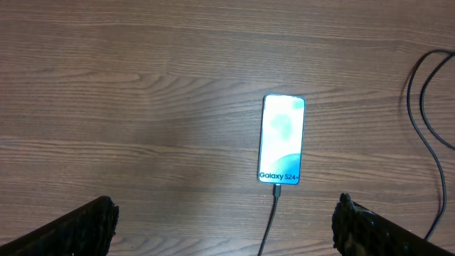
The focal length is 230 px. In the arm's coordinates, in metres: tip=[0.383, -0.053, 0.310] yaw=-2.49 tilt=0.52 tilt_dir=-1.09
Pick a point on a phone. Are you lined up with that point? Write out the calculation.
Phone: pixel (283, 111)
Going straight down, the gripper lands at: (210, 156)
Offset right in the image: about 0.127 m
Offset up in the image: about 0.081 m
Image right, in the arm's axes = (cos(yaw), sin(yaw)) = (cos(-2.49), sin(-2.49)) = (-0.795, -0.606)
Image up, in the arm's axes = (-sin(yaw), cos(yaw)) = (0.606, -0.795)
Move = offset right * image right + offset up * image up = 0.127 * (-0.795, -0.606) + 0.081 * (0.606, -0.795) = (-0.052, -0.141) m
Goal = tip + move = (0.383, -0.053) + (-0.052, -0.141) = (0.331, -0.194) m
Length of the move = sqrt((-0.052)^2 + (-0.141)^2) = 0.150 m
Lined up (within 0.02 m)? 0.150 >= 0.02, so no
